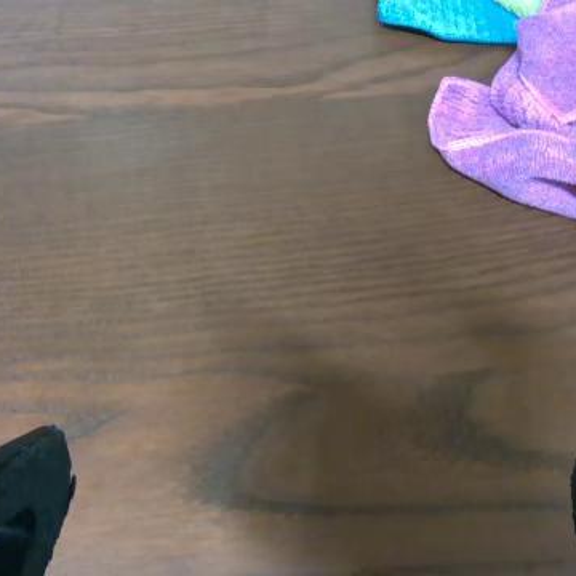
Operator: Would the gripper still be short of the blue cloth @ <492, 26> after advancing 600 mm in the direction it points? Reply YES or NO.
Robot: NO
Operator: how much do we shift the wrist sideways to center the fingers on the blue cloth @ <492, 26>
In millimeters, please. Just the number. Count right as positive.
Robot: 114
Operator: In the image seen by the wrist camera, must the arm shift upward or downward to aim at the blue cloth @ <492, 26>?
Robot: up
